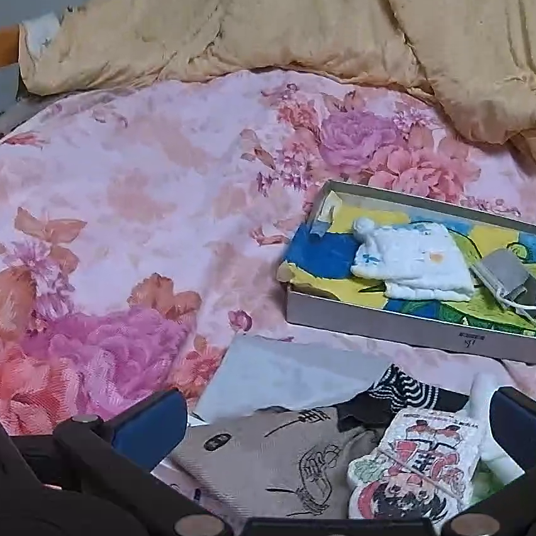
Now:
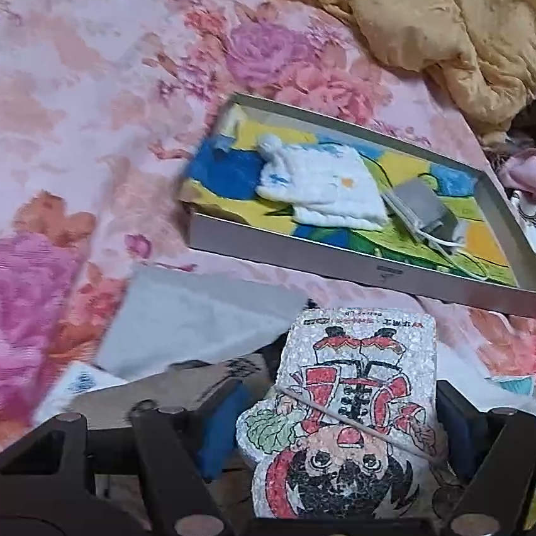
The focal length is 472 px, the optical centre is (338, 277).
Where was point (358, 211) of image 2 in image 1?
[446, 283]
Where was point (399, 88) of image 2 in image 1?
[487, 162]
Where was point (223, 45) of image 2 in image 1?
[316, 136]
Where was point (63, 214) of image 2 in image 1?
[171, 292]
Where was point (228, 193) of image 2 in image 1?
[324, 273]
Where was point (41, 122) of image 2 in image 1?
[152, 214]
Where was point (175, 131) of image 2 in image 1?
[275, 218]
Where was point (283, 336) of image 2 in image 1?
[362, 394]
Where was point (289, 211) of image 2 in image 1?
[381, 287]
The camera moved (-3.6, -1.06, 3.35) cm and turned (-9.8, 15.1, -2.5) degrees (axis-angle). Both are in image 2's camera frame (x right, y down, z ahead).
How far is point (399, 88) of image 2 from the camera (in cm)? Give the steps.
Same point in image 1: (487, 162)
Lens distortion: too large to triangulate
Depth by eye ~ 68.5 cm
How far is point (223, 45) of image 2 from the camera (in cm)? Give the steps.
Same point in image 1: (316, 136)
Lens distortion: too large to triangulate
Depth by eye ~ 55.2 cm
